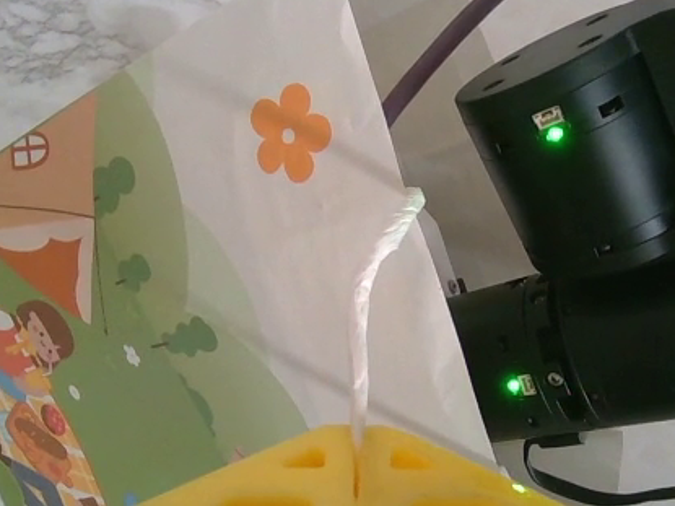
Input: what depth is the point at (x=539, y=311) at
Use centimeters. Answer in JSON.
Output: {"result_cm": 20.3}
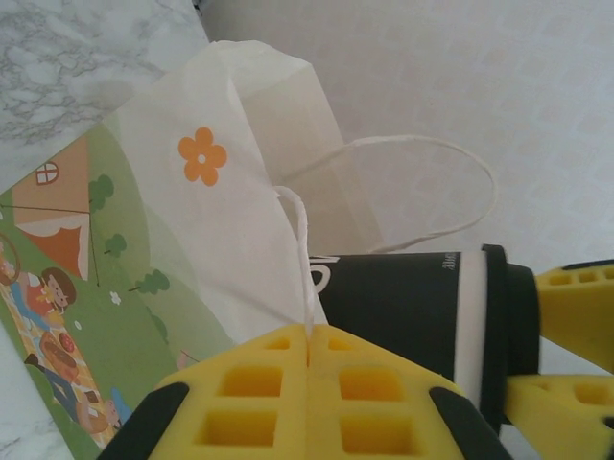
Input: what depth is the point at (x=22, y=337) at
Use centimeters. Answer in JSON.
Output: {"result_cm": 28.1}
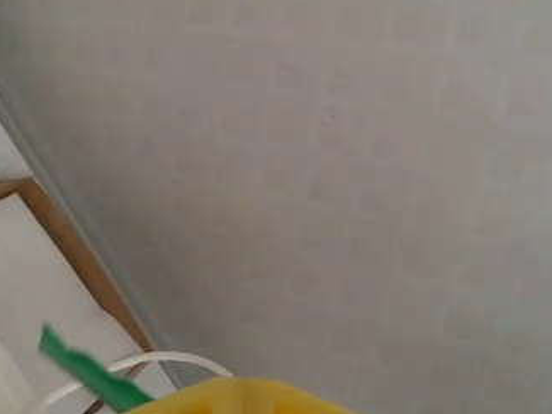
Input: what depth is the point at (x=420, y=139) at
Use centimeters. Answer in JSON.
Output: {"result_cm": 56.0}
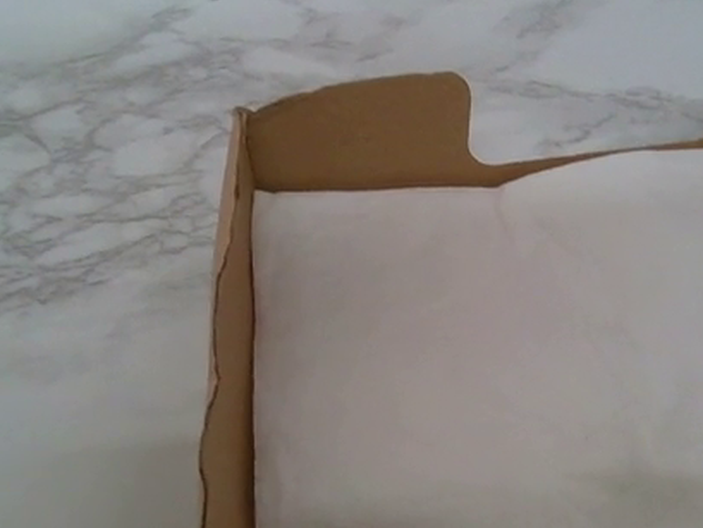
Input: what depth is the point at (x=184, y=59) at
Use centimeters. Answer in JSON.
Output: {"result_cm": 29.8}
